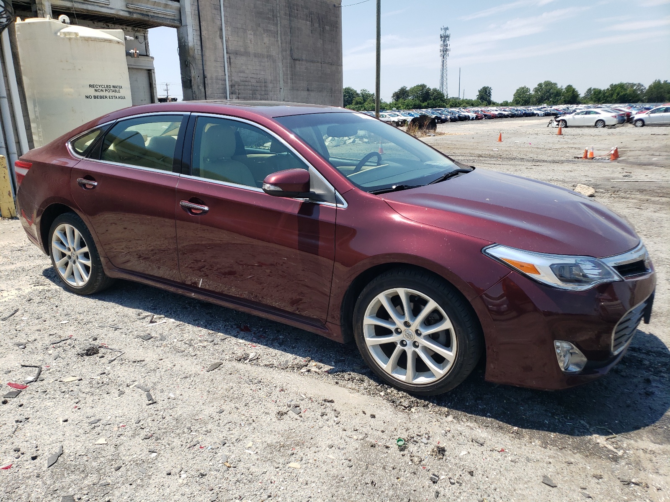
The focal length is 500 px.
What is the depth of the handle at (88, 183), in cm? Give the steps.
Endpoints: (76, 180), (97, 185)
Actual size ≈ 14.9 cm
Size in pixels = √((97 − 76)² + (185 − 180)²) = 22 px
Distance from the camera = focal length × actual size / size in pixels = 500 × 14.9 / 22 = 338.6 cm
